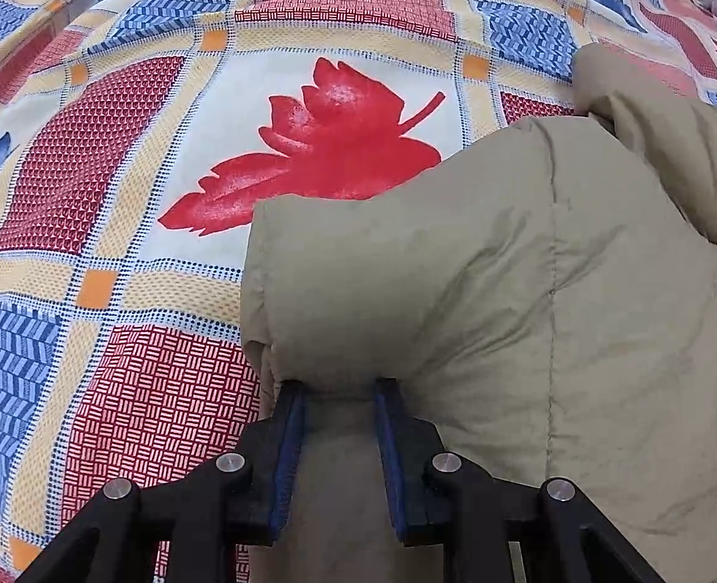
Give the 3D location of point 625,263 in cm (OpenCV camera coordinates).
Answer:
(11.1, -1.2, 12.8)

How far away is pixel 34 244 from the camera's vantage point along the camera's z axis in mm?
138

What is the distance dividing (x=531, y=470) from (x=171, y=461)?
0.121m

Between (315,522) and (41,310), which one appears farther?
(41,310)

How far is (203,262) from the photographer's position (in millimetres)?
148

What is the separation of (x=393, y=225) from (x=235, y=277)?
6.8cm

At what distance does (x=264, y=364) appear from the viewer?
0.381 feet

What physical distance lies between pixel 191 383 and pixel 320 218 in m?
0.075

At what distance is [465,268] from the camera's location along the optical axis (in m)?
0.121

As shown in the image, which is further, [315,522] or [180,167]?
[180,167]

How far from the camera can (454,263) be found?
4.73 inches

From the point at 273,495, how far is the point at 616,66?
268 millimetres

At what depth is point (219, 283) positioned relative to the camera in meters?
0.145

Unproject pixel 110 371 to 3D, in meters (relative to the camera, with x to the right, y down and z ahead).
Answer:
(-0.096, 0.031, 0.121)

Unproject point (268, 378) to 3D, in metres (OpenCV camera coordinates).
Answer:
(-0.029, 0.028, 0.116)

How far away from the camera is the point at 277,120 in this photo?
0.598 feet

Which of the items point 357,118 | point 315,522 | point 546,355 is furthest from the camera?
point 357,118

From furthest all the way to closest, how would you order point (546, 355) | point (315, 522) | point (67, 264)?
point (67, 264), point (546, 355), point (315, 522)

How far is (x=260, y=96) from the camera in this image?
0.186m

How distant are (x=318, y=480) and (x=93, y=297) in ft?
0.403

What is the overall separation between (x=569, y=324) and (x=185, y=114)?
0.692 ft

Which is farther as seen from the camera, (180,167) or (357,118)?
(357,118)

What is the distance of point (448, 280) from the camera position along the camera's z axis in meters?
0.117
